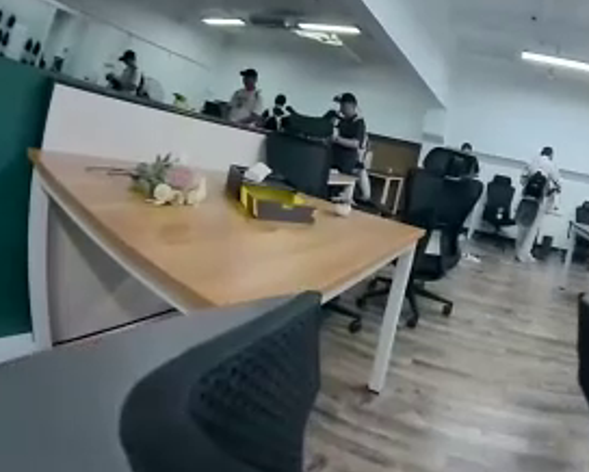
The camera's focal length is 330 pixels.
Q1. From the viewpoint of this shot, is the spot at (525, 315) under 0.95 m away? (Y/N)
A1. N

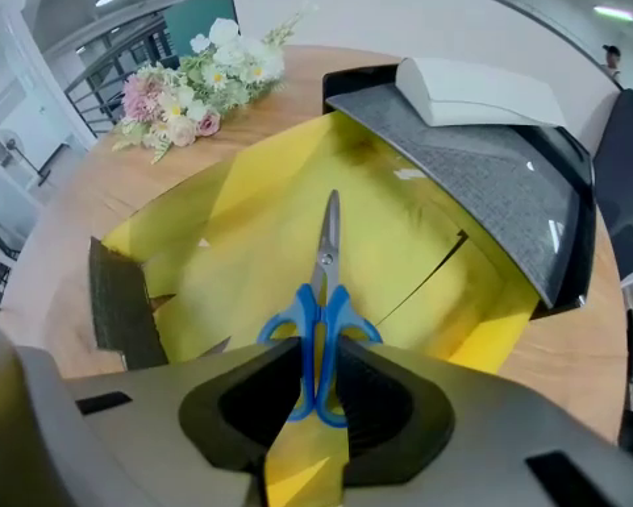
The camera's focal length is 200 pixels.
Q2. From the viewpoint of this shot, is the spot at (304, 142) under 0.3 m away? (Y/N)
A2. Y

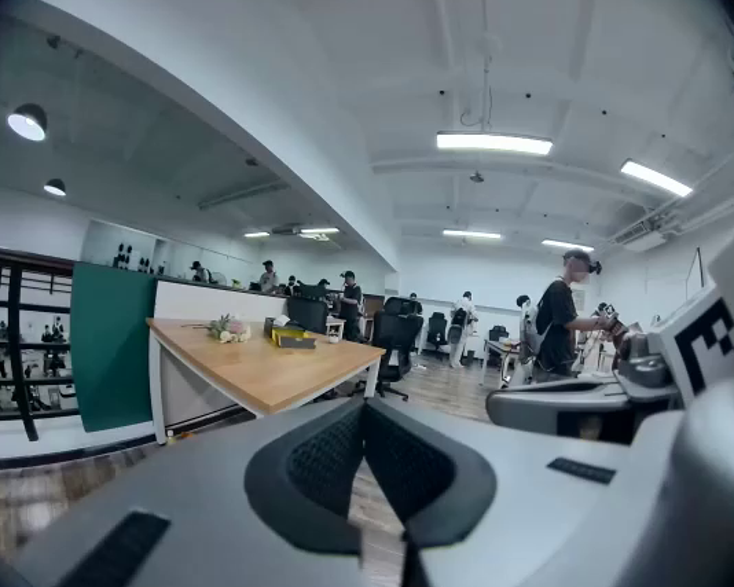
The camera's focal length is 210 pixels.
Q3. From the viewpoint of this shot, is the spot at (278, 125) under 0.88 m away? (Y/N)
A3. N

